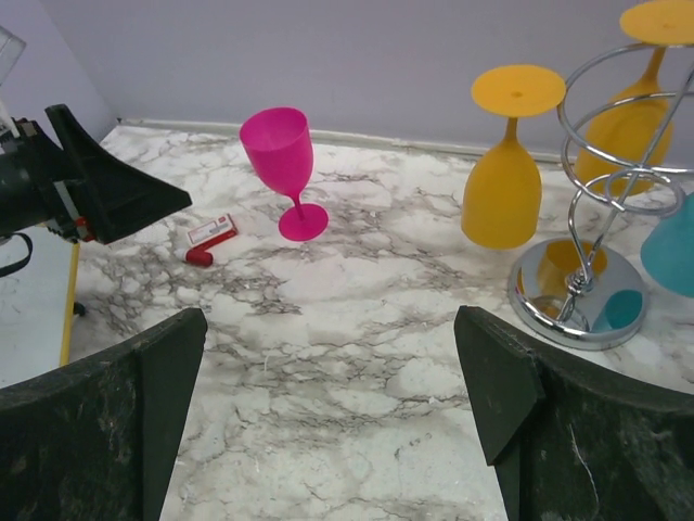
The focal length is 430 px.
The distance between the lens and the point at (354, 61) is 25.5 inches.
From the viewpoint of this photo, the point at (642, 477) is 2.4 inches away.
The point at (178, 191) sits deeper in the scene than the point at (506, 478), by 10.3 inches.
With the point at (137, 479) set to zero depth, the point at (630, 294) sits at 14.7 inches.
